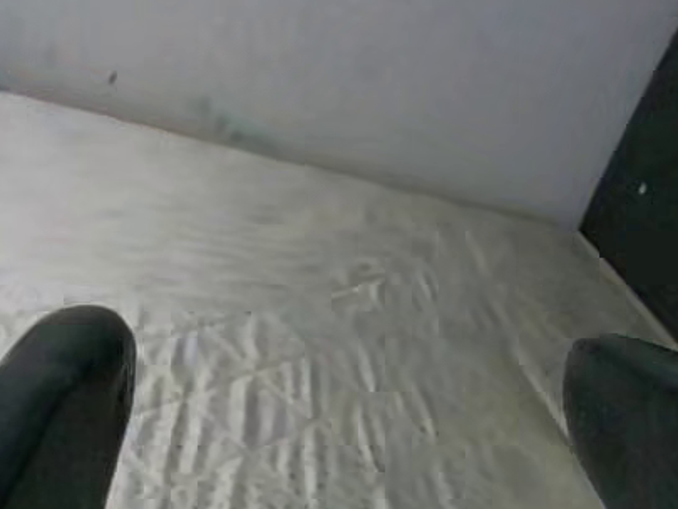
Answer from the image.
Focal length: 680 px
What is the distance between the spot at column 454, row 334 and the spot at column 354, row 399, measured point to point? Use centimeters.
roughly 24.7 centimeters

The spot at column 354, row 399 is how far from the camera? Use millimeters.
roughly 752 millimeters

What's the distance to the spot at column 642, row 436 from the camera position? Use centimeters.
roughly 8.4 centimeters

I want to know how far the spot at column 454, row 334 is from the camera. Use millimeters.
roughly 947 millimeters

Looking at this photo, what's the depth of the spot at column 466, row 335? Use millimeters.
roughly 951 millimeters

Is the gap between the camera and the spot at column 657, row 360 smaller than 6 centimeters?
no

